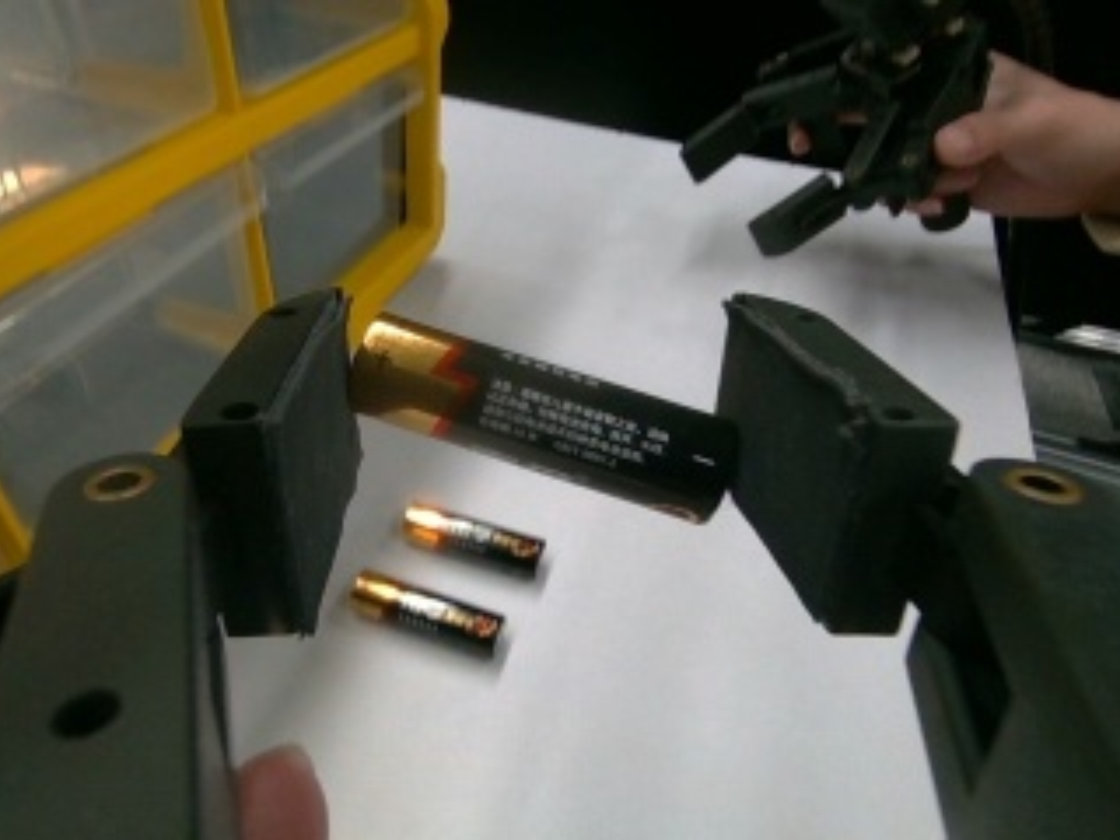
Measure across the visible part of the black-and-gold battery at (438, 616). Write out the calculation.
Physical span ≈ 4.8 cm
Edges: (356, 589), (499, 637)
Span in the image = sqrt((499 - 356)^2 + (637 - 589)^2) = 151 px
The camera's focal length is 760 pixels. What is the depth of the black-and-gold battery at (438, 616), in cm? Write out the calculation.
Distance from the camera = focal length * physical span / span in the image = 760 * 4.8 / 151 = 24.2 cm
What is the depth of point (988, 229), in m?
0.482
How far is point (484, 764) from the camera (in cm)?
21.2
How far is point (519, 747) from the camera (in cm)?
21.7
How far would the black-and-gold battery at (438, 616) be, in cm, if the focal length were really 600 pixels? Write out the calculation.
Distance from the camera = focal length * physical span / span in the image = 600 * 4.8 / 151 = 19.1 cm
